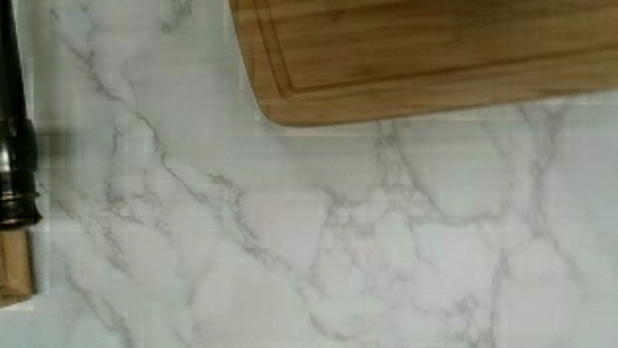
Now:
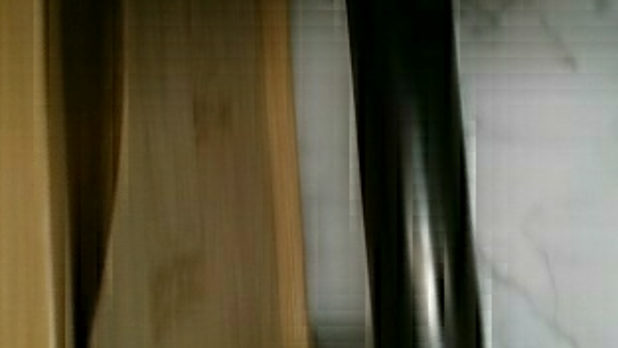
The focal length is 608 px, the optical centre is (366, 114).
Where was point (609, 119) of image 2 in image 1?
[154, 16]
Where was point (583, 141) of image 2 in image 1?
[144, 28]
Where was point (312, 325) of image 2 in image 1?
hidden
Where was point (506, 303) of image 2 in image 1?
[113, 109]
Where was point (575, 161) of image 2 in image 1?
[141, 37]
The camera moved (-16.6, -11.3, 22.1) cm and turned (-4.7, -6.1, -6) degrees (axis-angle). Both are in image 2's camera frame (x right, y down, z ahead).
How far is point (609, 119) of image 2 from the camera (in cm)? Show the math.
Same point in image 1: (154, 16)
Lens distortion: small
Corrected for the turn = (154, 16) rotated by (4.7, 6.1, 6) degrees = (235, -50)
Parallax in x = 235 - 609 = -374 px
Pixels from centre = 235 - 366 = -131 px
Depth = (focal length · move right - pixels from centre · move ahead) / parallax = (608 · (-16.6) - (-131) · 22.1) / (-374) = (-10092.8 - (-2895.1)) / (-374) = -7197.7 / (-374) = 19.2 cm
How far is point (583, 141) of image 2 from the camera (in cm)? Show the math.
Same point in image 1: (144, 28)
Lens distortion: small
Corrected for the turn = (144, 28) rotated by (4.7, 6.1, 6) degrees = (224, -39)
Parallax in x = 224 - 583 = -359 px
Pixels from centre = 224 - 366 = -142 px
Depth = (focal length · move right - pixels from centre · move ahead) / parallax = (608 · (-16.6) - (-142) · 22.1) / (-359) = (-10092.8 - (-3138.2)) / (-359) = -6954.6 / (-359) = 19.4 cm
